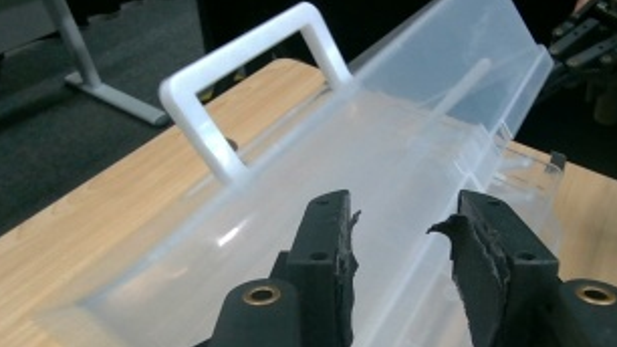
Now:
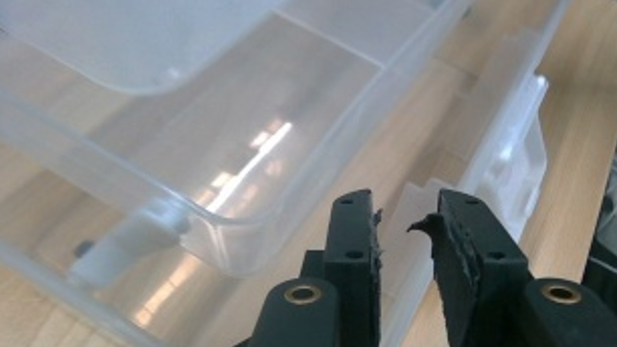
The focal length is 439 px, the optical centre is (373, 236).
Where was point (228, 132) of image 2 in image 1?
hidden
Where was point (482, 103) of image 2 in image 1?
hidden
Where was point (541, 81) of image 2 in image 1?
hidden
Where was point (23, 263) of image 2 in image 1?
out of view
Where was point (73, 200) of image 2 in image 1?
out of view
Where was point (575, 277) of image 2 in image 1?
out of view
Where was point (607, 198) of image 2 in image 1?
out of view
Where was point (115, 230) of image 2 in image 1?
out of view
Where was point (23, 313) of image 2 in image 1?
out of view
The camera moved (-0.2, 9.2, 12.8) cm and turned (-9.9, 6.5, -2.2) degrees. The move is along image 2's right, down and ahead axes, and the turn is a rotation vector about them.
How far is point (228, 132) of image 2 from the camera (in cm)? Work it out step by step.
In image 1: hidden, so can't triangulate
Estimated depth ≈ 28.2 cm
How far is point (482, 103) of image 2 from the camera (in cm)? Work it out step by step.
In image 1: hidden, so can't triangulate
Estimated depth ≈ 34.5 cm
